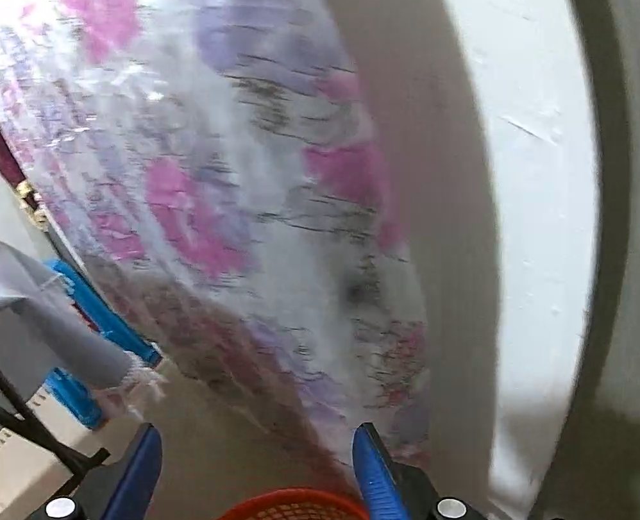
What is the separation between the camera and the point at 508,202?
0.184 metres

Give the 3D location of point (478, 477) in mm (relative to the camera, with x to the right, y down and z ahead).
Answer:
(174, 214, 343)

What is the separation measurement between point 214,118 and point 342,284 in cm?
9.0

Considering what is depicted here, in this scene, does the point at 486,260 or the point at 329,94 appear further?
the point at 486,260

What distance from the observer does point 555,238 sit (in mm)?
176

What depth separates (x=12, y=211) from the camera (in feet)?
6.276

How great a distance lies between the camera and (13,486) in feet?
2.663

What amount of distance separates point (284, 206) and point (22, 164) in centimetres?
77.6

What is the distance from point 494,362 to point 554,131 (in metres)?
0.165

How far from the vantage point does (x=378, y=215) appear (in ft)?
0.539

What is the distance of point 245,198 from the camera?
168 millimetres

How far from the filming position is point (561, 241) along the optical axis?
0.571 feet

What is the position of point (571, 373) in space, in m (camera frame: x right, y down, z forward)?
(0.164, 0.062, 0.209)

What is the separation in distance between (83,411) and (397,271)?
1.310 meters

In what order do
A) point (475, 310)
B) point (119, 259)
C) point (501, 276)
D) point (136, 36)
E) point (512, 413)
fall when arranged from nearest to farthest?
point (136, 36) → point (501, 276) → point (475, 310) → point (512, 413) → point (119, 259)

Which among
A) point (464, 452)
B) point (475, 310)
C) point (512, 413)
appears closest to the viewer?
point (475, 310)

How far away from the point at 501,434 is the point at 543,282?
163 millimetres

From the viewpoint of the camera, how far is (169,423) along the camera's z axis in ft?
3.483

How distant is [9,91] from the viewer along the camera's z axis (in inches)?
17.68

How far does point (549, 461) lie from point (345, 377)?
217mm

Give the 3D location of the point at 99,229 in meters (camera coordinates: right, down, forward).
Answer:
(-0.294, -0.052, 0.476)

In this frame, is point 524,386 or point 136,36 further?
point 524,386

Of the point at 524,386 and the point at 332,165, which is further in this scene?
the point at 524,386
